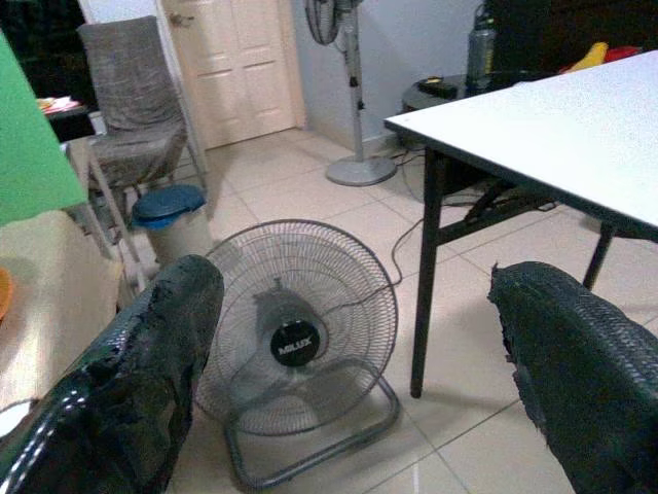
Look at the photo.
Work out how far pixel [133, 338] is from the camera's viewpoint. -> 6.5 cm.
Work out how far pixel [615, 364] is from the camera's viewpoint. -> 6.3 cm.
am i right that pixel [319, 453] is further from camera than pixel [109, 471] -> Yes.
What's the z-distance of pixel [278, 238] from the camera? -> 76.5 cm.
